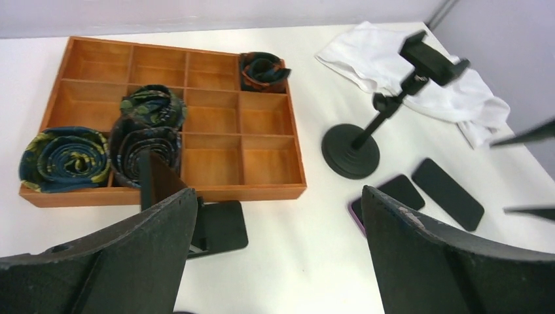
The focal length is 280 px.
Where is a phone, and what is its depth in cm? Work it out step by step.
Position in the image: (432, 179)
Endpoints: (418, 167), (478, 222)
Apparent size = √((478 - 418)² + (222 - 167)²) = 81 px
Actual size ≈ 14.6 cm
Distance = focal length · actual size / apparent size = 280 · 14.6 / 81 = 50.5 cm
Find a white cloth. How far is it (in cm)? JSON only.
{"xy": [361, 55], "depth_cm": 66.2}
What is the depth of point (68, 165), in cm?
34.8
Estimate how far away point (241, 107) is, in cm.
49.7
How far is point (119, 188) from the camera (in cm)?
34.1
